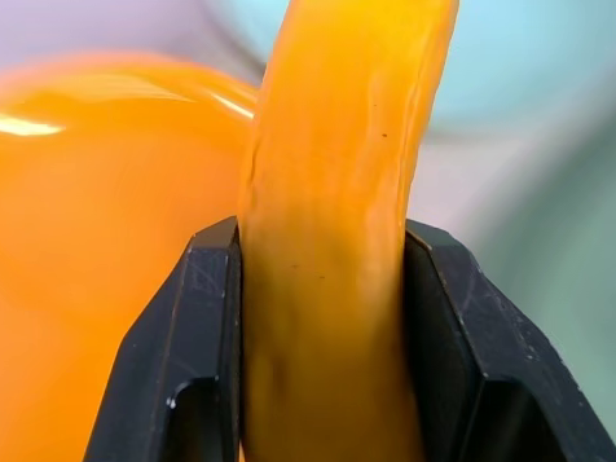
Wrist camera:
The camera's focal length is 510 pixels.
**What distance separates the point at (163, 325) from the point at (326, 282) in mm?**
23 millimeters or so.

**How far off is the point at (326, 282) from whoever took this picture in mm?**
About 73 millimeters from the camera.

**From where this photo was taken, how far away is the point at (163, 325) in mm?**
Maybe 64 millimeters.

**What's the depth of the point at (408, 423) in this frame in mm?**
Somewhere near 74 millimeters.

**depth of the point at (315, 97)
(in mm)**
I'd estimate 78 millimeters.

